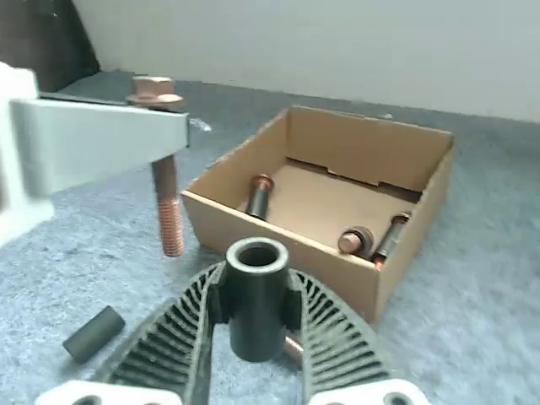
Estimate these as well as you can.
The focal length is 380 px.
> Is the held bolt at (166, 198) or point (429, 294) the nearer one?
The held bolt at (166, 198).
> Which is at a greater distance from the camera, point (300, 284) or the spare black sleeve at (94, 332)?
The spare black sleeve at (94, 332) is deeper.
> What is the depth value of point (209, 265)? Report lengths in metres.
Roughly 0.287 m.
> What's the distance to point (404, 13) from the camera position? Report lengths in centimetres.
Maybe 39.5 cm.
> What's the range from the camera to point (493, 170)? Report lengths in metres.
The camera is 0.337 m from point (493, 170).
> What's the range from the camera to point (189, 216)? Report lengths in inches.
11.3 in from the camera.
